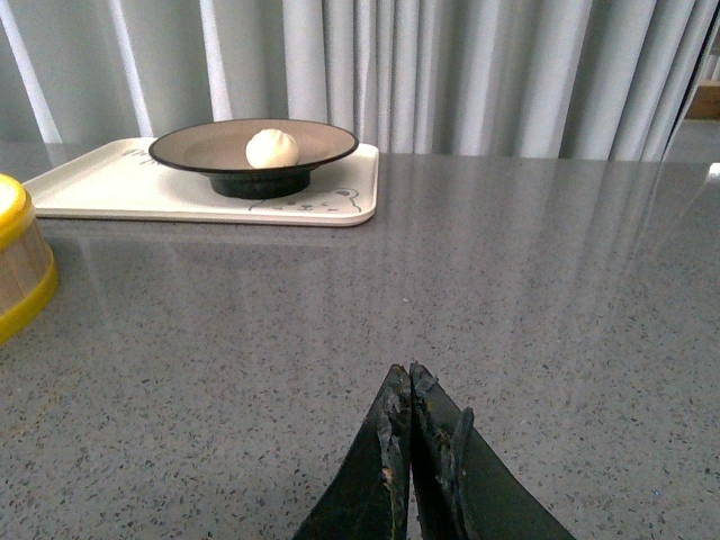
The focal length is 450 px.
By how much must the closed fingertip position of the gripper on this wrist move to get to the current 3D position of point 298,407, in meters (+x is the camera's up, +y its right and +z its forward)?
(-0.044, -0.039, 0.125)

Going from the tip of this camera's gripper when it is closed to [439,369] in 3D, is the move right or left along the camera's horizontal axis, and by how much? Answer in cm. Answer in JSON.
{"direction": "right", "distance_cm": 3.7}

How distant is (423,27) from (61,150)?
0.536m

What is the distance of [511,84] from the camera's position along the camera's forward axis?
2.058ft

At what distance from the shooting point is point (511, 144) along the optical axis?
67.1 centimetres

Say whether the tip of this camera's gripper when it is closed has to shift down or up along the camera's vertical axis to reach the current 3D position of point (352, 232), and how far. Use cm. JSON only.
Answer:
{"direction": "up", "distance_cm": 6.2}

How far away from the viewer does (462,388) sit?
240mm

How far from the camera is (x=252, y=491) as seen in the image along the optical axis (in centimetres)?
18.5

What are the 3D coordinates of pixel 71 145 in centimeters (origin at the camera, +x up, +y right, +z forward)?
(19.3, -42.9, 65.9)

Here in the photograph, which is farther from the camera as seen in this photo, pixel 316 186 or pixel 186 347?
pixel 316 186

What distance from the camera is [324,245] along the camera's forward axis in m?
0.386

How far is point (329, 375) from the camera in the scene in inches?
9.73

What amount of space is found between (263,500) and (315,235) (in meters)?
0.256

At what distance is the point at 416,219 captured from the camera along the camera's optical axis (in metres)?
0.439

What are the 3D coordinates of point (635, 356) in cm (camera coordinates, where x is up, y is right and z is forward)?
(-4.8, 16.5, 26.6)

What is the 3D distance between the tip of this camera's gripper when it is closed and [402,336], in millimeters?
179

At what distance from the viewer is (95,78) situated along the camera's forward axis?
2.172 ft

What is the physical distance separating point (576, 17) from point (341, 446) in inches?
23.57

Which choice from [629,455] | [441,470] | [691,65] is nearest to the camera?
[441,470]

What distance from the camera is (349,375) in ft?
0.812

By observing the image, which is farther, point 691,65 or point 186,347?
point 691,65

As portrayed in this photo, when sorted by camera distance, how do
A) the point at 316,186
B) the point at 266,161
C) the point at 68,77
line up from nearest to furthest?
the point at 266,161
the point at 316,186
the point at 68,77

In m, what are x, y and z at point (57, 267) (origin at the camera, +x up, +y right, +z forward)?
(0.006, -0.236, 0.347)

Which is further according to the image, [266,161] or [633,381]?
[266,161]

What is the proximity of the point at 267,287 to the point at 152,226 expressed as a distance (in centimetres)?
16.3

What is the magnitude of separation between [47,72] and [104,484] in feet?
2.199

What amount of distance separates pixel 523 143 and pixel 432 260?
0.387m
